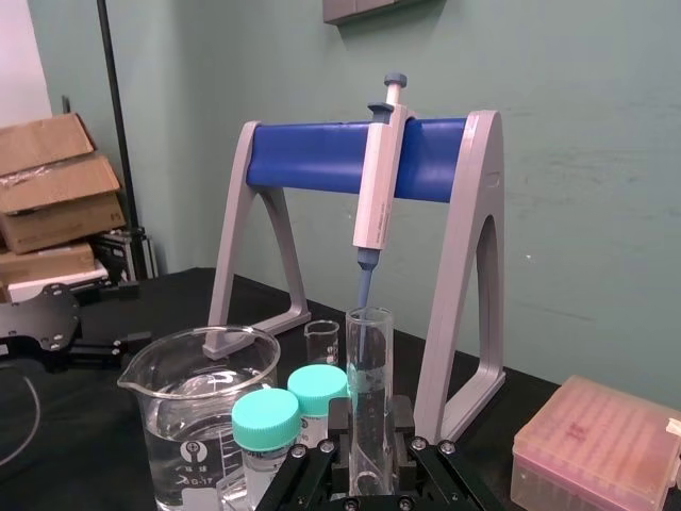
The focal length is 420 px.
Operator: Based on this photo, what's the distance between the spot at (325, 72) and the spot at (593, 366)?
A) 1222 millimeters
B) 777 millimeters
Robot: B
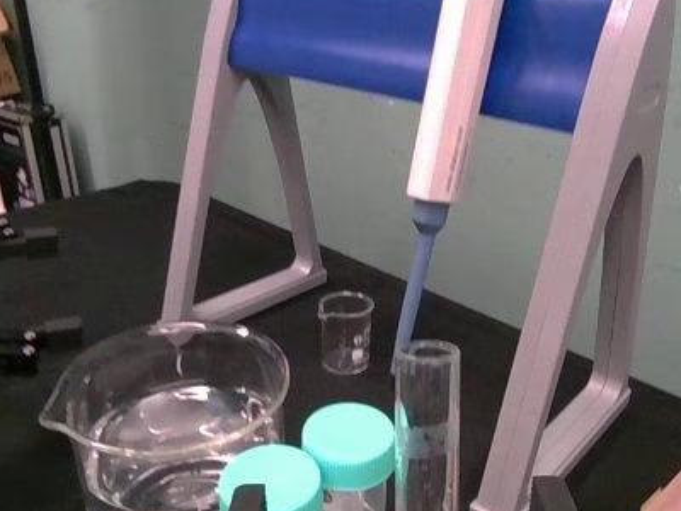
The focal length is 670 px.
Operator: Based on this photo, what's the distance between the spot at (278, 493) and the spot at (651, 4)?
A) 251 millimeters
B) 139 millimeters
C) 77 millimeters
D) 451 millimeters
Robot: A
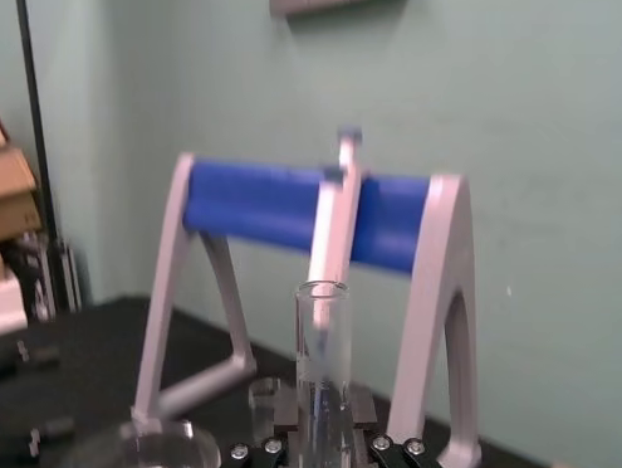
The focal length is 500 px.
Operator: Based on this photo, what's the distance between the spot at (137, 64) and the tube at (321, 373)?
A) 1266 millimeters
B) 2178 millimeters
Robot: A
